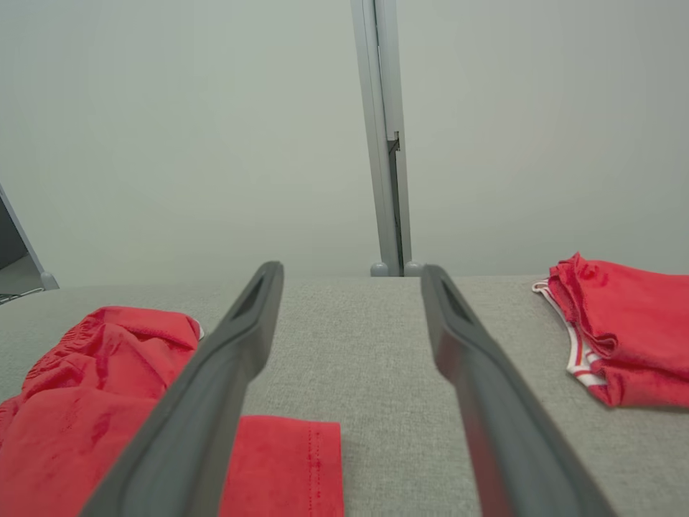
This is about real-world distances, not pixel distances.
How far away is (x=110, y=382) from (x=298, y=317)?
0.553ft

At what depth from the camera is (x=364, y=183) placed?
678mm

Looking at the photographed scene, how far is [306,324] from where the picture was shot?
35.3 centimetres

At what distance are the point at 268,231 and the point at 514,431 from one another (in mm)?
751

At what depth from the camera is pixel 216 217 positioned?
79.4 centimetres

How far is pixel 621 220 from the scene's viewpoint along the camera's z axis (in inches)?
23.49

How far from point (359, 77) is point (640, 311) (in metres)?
0.53

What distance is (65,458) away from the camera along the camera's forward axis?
0.21 meters

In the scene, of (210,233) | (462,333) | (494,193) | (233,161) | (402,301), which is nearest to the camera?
(462,333)

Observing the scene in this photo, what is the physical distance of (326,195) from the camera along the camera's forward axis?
0.71 m

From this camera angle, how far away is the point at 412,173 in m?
0.65

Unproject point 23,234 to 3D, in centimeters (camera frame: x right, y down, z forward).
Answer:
(-89.4, -6.7, 97.2)

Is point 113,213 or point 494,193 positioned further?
point 113,213

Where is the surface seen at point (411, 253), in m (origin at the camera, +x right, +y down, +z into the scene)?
(0.139, -0.010, 0.725)

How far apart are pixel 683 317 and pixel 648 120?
0.43m

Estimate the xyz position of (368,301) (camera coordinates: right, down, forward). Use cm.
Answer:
(2.6, 4.7, 38.4)

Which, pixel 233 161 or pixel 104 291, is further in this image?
pixel 233 161

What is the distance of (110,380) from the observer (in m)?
0.26

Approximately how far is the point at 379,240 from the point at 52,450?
592mm

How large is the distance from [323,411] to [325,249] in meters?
0.53

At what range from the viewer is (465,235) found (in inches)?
26.68

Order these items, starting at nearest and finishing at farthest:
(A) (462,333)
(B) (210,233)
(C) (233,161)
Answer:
(A) (462,333) → (C) (233,161) → (B) (210,233)

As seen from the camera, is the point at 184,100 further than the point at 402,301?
Yes
